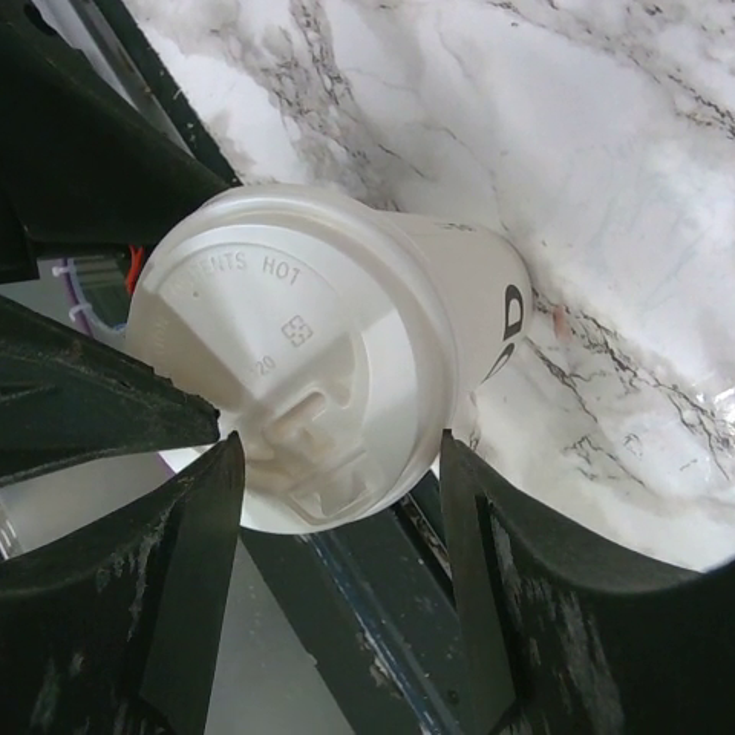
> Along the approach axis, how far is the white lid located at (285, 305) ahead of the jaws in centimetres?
1.6 cm.
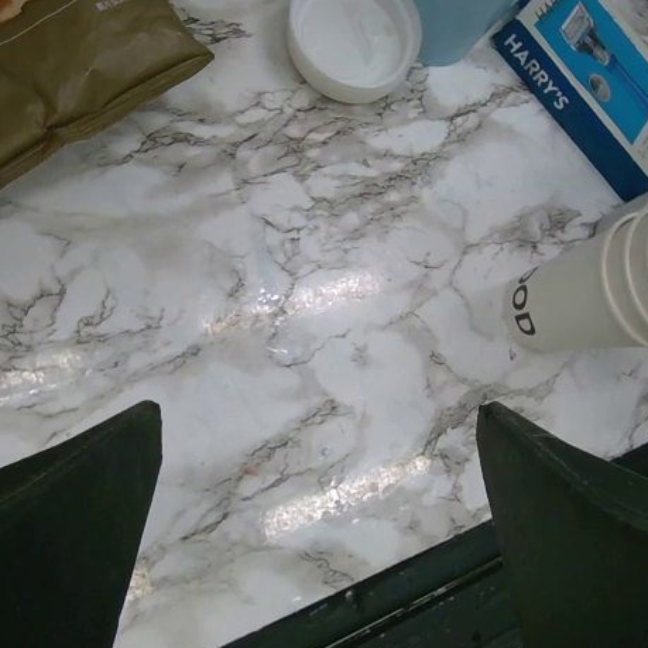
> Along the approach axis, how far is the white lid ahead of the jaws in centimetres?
32.5 cm.
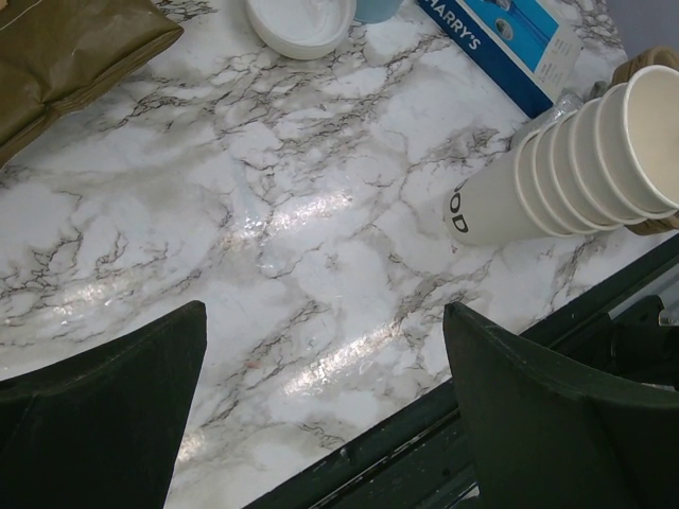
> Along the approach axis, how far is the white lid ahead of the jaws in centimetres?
29.5 cm.
